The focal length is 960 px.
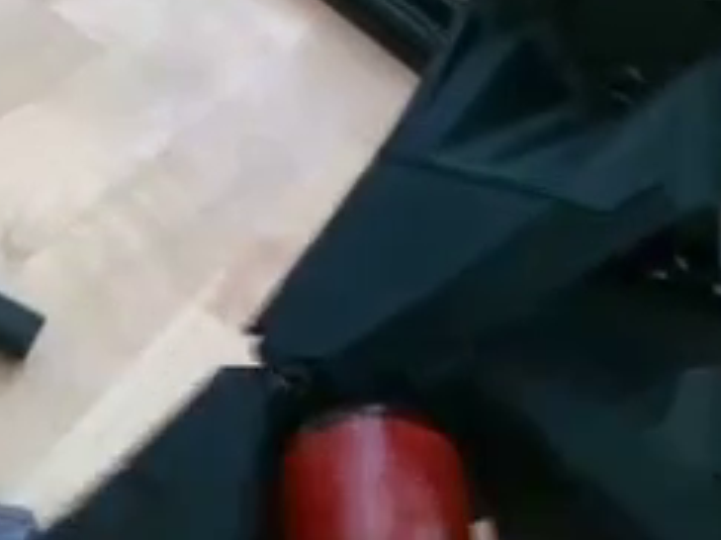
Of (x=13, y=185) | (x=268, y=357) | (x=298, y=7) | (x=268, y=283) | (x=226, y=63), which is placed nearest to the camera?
(x=268, y=357)

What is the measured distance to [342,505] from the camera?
7.7 cm

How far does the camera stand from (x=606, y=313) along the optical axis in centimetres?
13.2

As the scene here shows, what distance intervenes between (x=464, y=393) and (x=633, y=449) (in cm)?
2.5

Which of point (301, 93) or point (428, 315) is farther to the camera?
point (301, 93)

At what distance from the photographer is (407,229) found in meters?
0.109

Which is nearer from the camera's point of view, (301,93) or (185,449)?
(185,449)

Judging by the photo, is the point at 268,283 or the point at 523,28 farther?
the point at 268,283

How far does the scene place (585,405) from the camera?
9.3 cm

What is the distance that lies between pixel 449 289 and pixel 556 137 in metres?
0.028

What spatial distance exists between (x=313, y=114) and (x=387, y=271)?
1.103 feet

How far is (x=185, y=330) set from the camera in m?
0.316

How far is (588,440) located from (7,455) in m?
0.209

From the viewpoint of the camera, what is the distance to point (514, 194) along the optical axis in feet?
0.356

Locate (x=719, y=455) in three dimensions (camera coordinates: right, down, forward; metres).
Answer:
(0.045, 0.023, 0.125)

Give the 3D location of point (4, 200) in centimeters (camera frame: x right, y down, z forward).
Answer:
(-11.8, -2.3, 30.9)

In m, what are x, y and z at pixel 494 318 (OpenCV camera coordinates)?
(0.014, 0.005, 0.107)

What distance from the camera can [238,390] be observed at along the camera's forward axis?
93mm

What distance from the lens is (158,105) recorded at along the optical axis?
0.381m

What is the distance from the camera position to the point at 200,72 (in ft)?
1.342

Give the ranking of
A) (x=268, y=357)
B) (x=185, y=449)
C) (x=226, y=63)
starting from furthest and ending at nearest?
(x=226, y=63) → (x=268, y=357) → (x=185, y=449)

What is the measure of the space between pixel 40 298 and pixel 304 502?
9.19 inches

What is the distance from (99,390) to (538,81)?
196 millimetres
